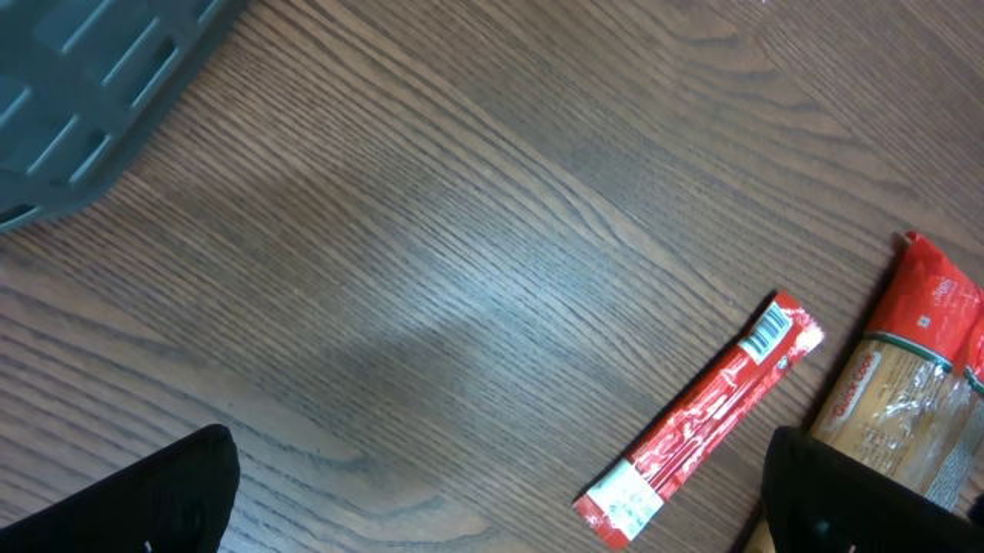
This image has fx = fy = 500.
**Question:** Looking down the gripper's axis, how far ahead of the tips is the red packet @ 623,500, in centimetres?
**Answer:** 10

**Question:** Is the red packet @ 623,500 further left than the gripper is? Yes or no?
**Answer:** no

